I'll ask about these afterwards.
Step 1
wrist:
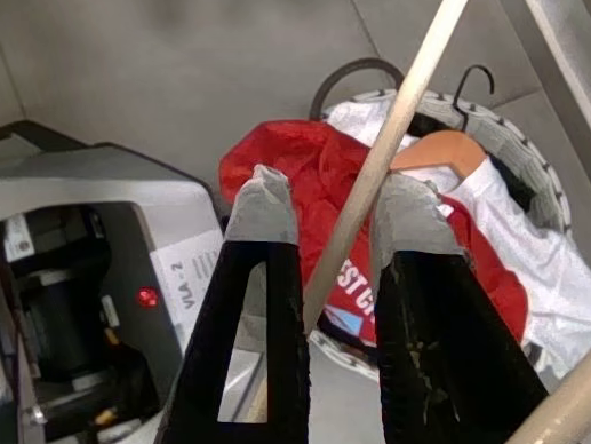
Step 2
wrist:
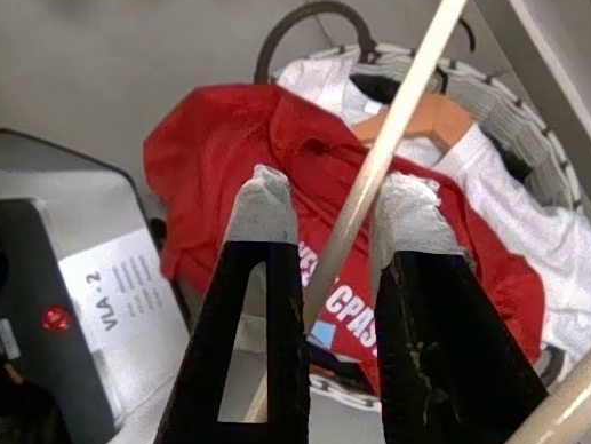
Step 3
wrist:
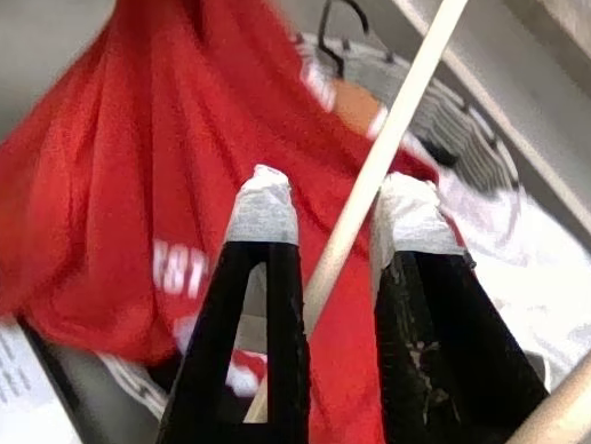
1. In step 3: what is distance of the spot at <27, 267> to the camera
0.507 m.
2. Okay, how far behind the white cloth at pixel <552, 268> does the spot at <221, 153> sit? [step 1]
0.364 m.
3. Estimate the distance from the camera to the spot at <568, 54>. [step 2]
1.021 m.
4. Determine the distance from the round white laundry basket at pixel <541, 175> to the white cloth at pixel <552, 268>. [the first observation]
0.121 m.
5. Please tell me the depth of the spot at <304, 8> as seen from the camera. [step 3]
1.043 m.
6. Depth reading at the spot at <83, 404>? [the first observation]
0.942 m.
